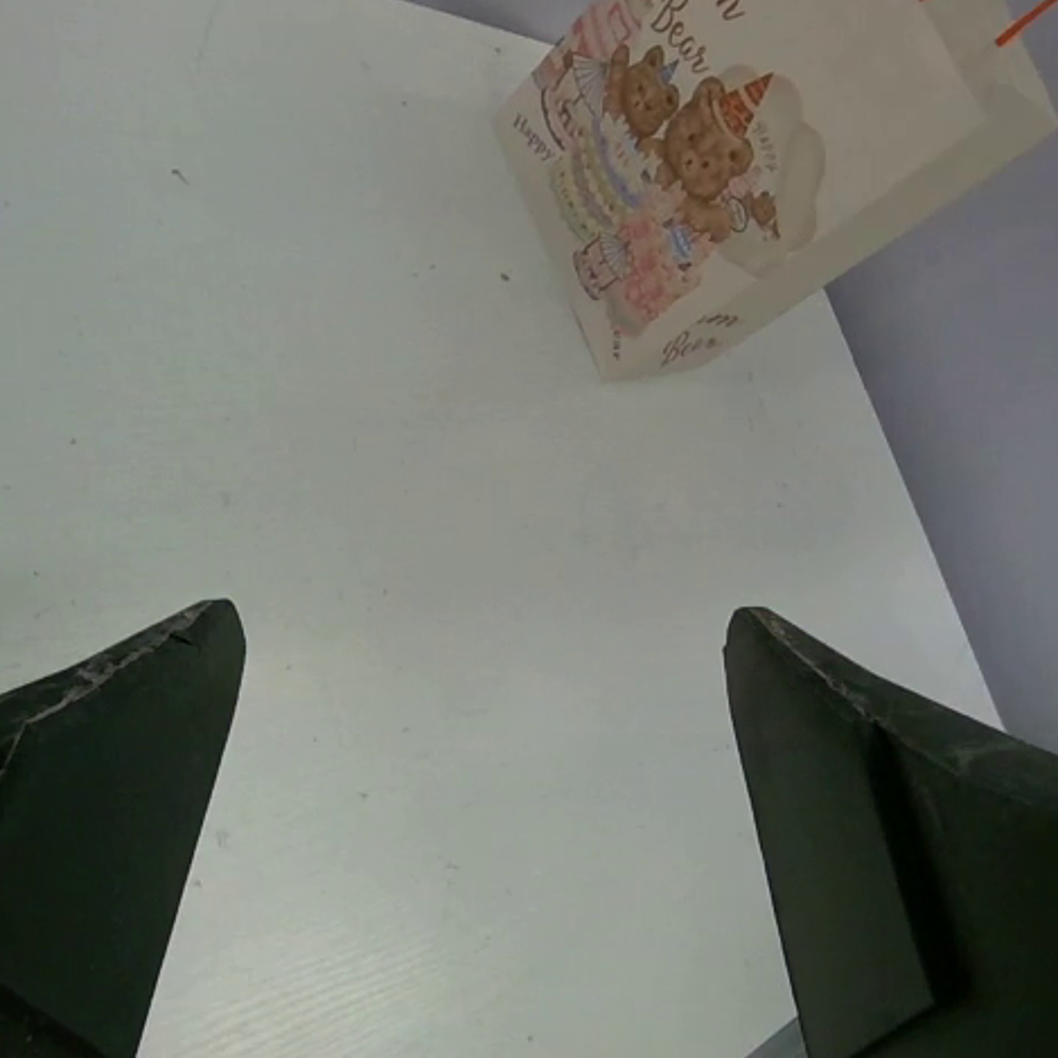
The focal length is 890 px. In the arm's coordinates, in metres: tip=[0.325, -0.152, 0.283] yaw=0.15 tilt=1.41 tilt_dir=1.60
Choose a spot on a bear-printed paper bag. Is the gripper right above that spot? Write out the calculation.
Bear-printed paper bag: at (725, 138)
Going straight down, the gripper lands at: (107, 826)
Error right in the image ≈ 0.210 m
Error up in the image ≈ 0.362 m
Image right, in the arm's axes = (cos(yaw), sin(yaw)) = (cos(0.15), sin(0.15)) = (0.989, 0.149)
Image up, in the arm's axes = (-sin(yaw), cos(yaw)) = (-0.149, 0.989)
Move = error right × image right + error up × image up = 0.210 × (0.989, 0.149) + 0.362 × (-0.149, 0.989) = (0.154, 0.389) m
Goal = tip + move = (0.325, -0.152) + (0.154, 0.389) = (0.479, 0.237) m
Distance to move = √(0.154² + 0.389²) = 0.418 m
Lined up (within 0.02 m)? 0.418 ≥ 0.02, so no
